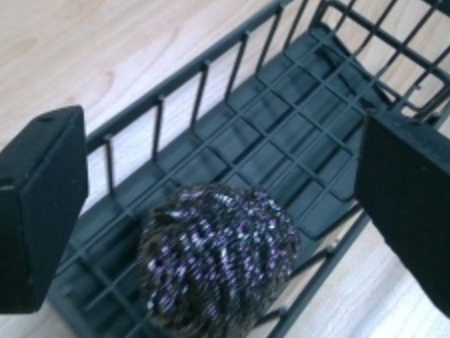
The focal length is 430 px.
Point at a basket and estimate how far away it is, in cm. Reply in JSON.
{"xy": [219, 123], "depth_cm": 24.0}
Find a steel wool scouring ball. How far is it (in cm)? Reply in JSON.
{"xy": [219, 237], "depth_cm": 14.4}
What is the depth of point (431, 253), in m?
0.075
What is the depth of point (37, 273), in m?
0.073
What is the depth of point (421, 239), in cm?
7.8
